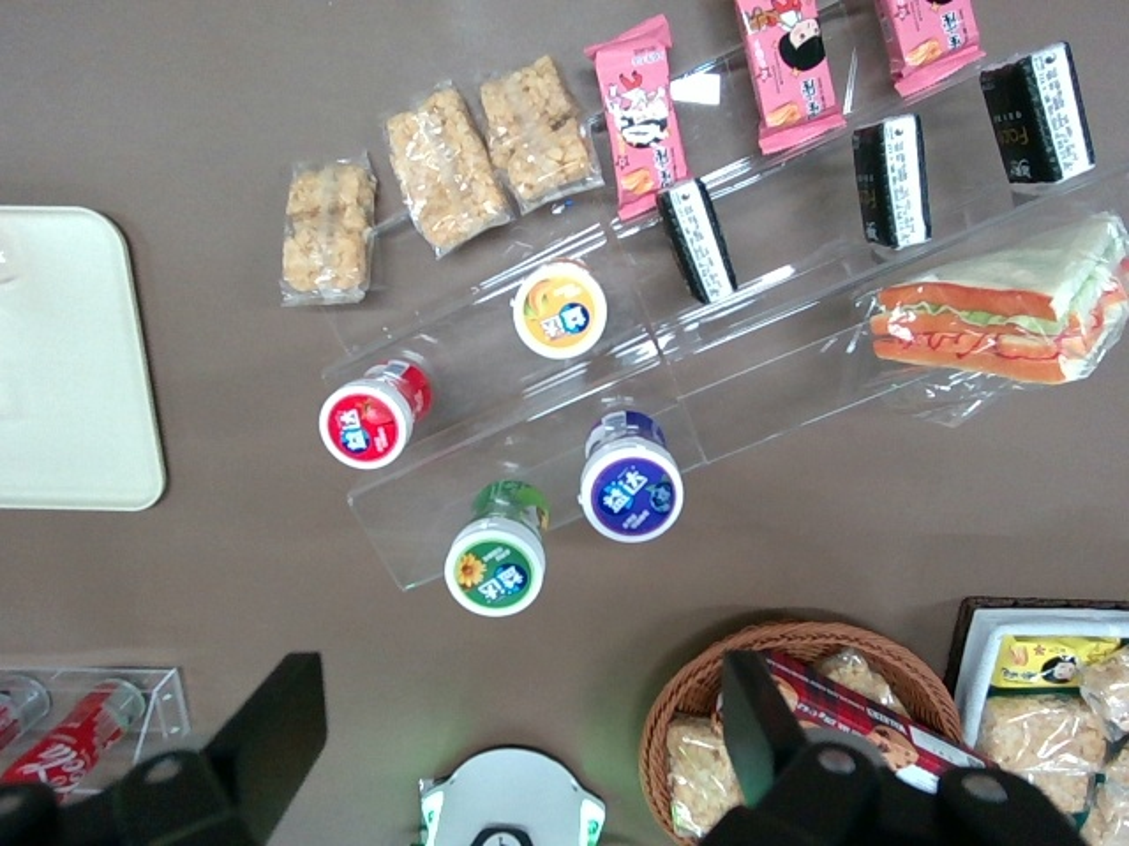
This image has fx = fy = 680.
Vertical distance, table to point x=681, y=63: 0.0cm
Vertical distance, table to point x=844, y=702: 8.0cm
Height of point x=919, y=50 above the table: 6.2cm
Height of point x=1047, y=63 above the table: 13.9cm
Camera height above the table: 57.1cm
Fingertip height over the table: 43.8cm
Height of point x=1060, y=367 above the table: 25.4cm
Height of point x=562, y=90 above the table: 3.1cm
